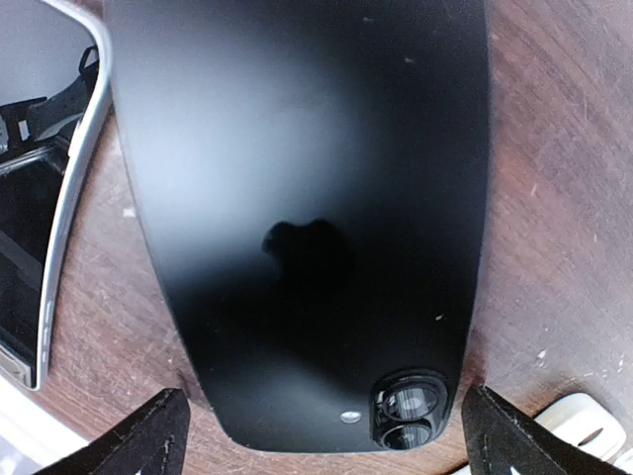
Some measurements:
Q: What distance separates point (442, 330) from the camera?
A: About 7.4 cm.
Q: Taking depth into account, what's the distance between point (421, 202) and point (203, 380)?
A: About 7.4 cm.
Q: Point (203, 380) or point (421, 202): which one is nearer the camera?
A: Point (421, 202).
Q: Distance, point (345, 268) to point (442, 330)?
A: About 2.9 cm.
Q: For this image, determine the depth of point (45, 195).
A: About 6.3 cm.
